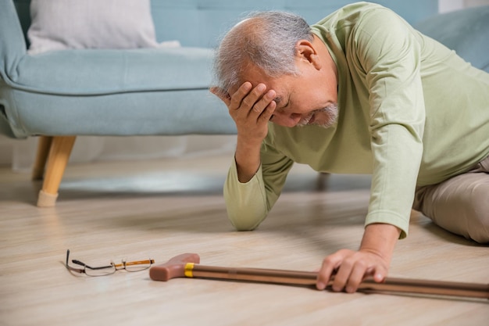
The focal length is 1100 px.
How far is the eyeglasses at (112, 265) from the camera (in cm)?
227.9
